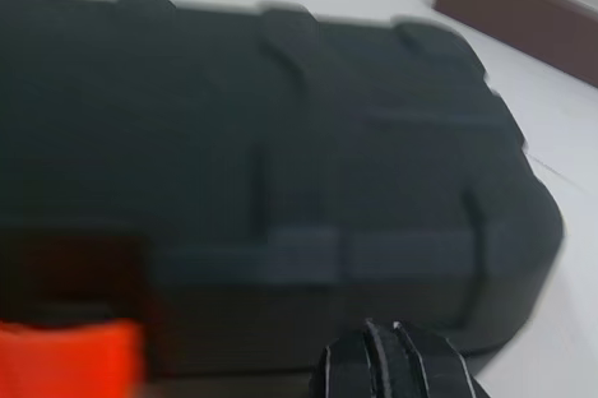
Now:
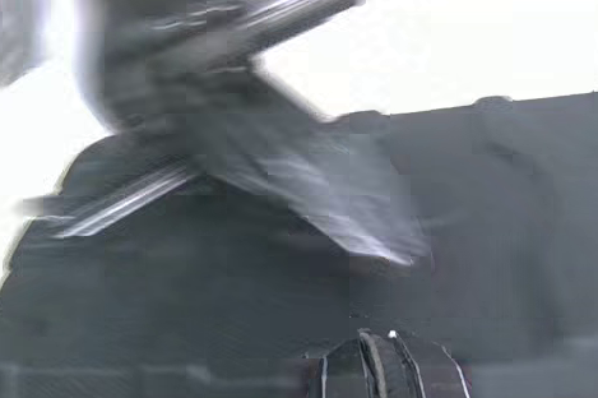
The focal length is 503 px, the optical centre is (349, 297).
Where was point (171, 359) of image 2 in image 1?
out of view
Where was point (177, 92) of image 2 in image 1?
out of view
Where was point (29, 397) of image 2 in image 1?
out of view
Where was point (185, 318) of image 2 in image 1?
out of view
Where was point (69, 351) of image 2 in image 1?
out of view
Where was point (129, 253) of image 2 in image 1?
out of view
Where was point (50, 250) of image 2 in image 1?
out of view
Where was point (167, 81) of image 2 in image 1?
out of view
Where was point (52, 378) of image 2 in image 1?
out of view
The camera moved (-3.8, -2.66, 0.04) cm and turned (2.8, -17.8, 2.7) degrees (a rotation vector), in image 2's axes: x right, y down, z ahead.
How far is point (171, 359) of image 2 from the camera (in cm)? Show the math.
In image 1: out of view, so can't triangulate
Estimated depth ~ 10.8 cm
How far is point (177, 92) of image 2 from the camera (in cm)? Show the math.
In image 1: out of view, so can't triangulate
Estimated depth ~ 11.0 cm
